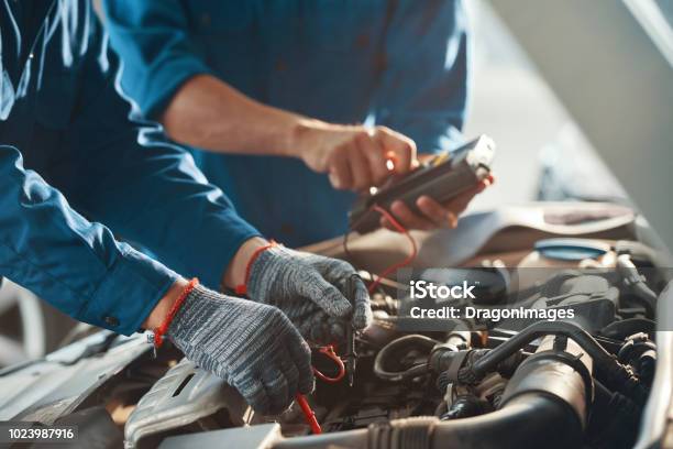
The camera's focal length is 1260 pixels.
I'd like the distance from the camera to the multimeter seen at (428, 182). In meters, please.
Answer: 1.754 meters
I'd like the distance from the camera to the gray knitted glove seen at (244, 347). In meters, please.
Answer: 1.409 meters
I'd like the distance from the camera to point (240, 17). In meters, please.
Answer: 2.148 meters
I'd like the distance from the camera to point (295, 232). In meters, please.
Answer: 2.114 meters
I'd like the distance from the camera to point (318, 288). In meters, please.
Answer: 1.527 meters
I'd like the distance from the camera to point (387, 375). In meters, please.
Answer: 1.511 meters
